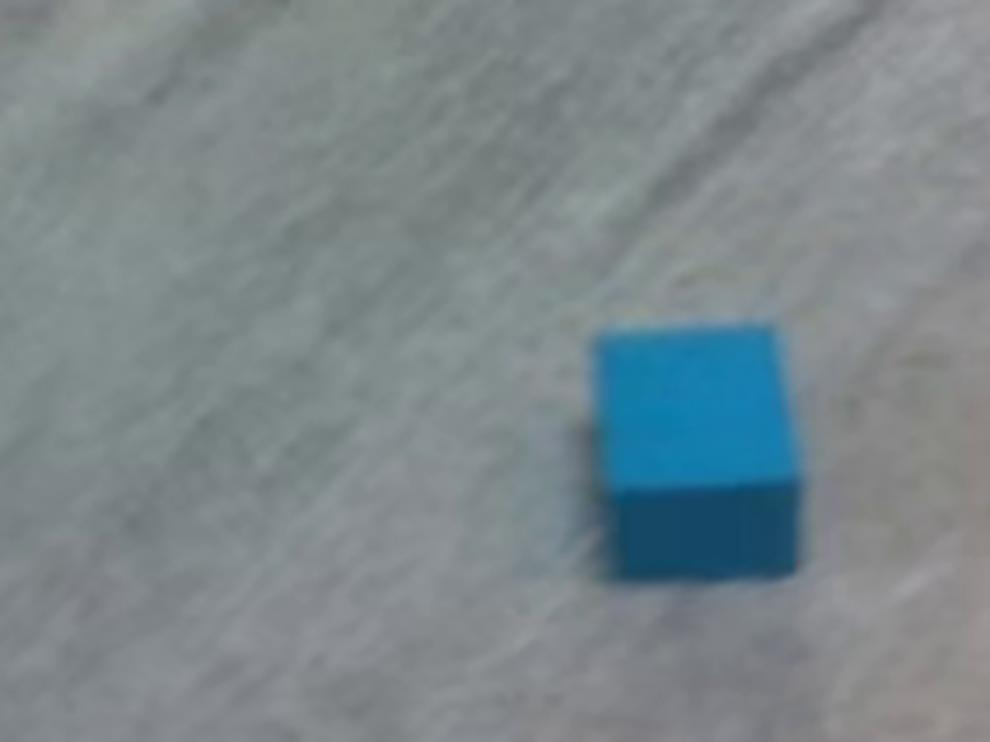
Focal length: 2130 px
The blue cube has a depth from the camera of forty-one centimetres.
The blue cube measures four centimetres across.
